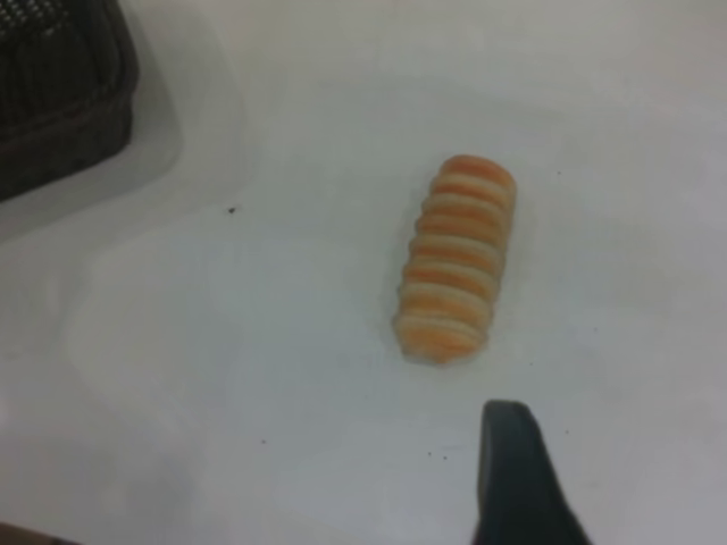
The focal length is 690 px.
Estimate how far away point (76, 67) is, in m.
0.559
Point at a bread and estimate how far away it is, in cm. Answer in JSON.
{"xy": [452, 271], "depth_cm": 44.0}
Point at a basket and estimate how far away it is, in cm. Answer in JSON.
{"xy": [69, 68], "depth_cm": 55.9}
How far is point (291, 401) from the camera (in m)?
0.462
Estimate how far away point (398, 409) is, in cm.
45.4
